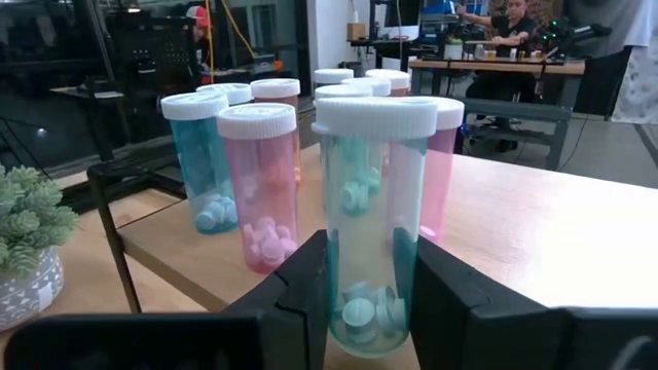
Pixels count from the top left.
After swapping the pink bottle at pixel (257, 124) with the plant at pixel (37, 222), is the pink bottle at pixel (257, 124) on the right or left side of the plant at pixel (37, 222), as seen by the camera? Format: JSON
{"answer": "left"}
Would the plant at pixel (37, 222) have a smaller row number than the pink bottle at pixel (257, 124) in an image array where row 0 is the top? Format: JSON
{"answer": "no"}
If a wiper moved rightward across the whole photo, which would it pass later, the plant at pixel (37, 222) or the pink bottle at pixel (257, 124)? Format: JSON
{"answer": "the pink bottle"}
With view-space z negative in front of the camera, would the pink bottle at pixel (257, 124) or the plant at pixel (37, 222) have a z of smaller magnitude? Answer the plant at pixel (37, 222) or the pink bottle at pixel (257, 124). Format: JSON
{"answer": "the pink bottle"}
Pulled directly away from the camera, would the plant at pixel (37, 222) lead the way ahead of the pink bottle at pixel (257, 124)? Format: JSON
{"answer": "yes"}
